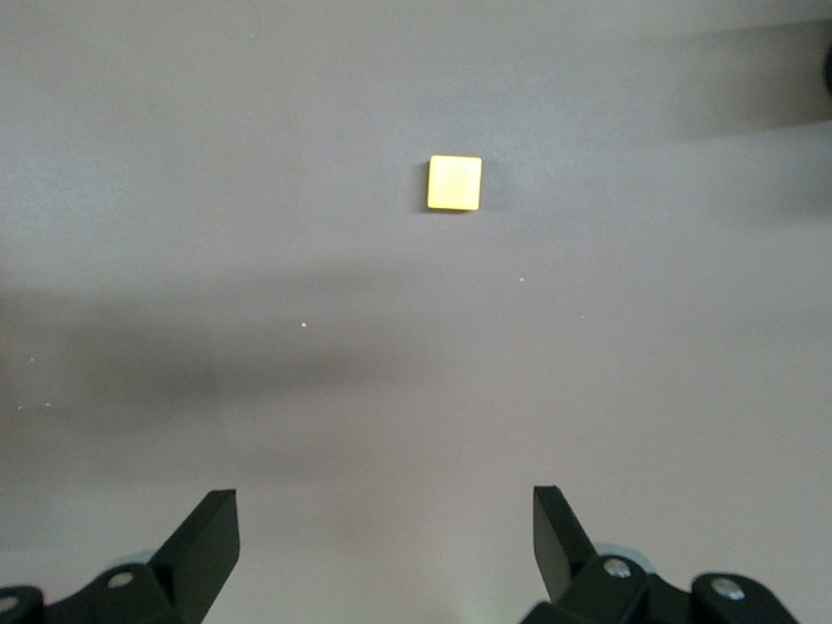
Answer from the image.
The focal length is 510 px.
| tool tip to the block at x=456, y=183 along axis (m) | 0.344 |
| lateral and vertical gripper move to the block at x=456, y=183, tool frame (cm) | 5.1 right, 14.7 up |
